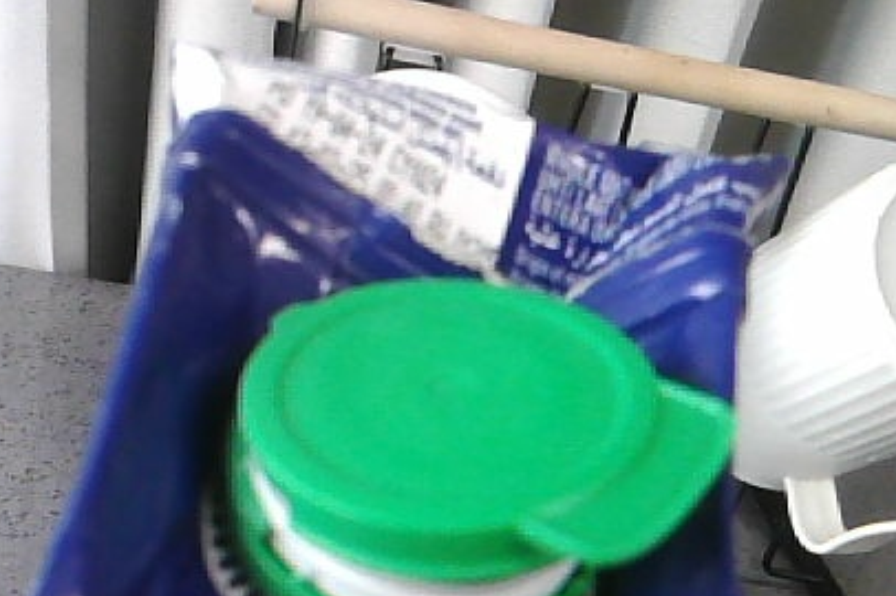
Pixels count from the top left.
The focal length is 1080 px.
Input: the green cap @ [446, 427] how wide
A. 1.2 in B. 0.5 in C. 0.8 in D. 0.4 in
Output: A. 1.2 in
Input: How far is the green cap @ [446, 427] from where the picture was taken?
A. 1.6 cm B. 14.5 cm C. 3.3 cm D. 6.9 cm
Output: D. 6.9 cm
